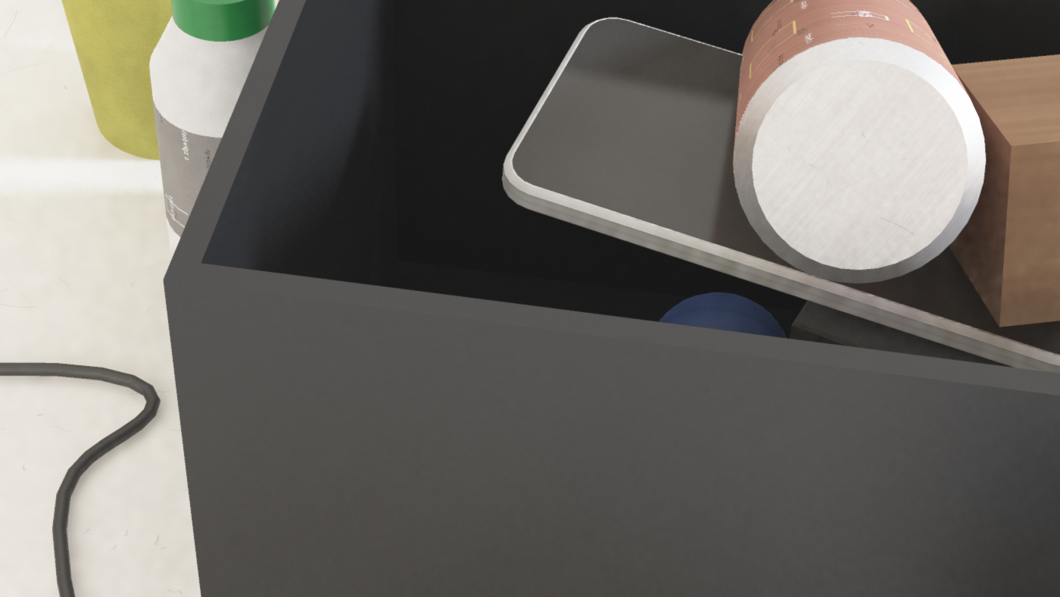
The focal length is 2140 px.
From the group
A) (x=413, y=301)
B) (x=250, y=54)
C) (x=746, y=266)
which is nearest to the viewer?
(x=413, y=301)

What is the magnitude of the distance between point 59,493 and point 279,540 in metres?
0.15

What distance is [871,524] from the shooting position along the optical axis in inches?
17.32

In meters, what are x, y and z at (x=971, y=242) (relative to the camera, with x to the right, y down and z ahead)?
(0.103, -0.013, 0.499)

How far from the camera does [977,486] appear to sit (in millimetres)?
427

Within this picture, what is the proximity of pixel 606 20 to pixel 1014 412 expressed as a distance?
199mm

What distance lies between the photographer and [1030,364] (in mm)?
502

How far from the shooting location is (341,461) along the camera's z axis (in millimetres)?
452

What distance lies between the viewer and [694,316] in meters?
0.60

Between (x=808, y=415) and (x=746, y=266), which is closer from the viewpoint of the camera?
(x=808, y=415)

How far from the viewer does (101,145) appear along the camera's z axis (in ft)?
2.36

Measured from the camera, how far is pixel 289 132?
1.620 feet

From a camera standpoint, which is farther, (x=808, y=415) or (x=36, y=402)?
(x=36, y=402)

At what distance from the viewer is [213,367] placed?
43.8 centimetres

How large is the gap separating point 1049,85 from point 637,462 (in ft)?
0.45

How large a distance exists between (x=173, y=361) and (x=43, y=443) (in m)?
0.20

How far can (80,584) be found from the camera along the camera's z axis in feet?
1.91

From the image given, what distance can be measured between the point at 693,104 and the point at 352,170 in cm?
9.6

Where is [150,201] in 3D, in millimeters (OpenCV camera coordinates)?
(-124, -32, 699)

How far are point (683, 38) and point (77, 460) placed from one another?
0.21 metres

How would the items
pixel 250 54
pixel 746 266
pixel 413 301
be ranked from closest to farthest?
pixel 413 301 < pixel 746 266 < pixel 250 54

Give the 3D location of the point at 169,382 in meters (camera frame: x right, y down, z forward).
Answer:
(-0.108, 0.025, 0.639)
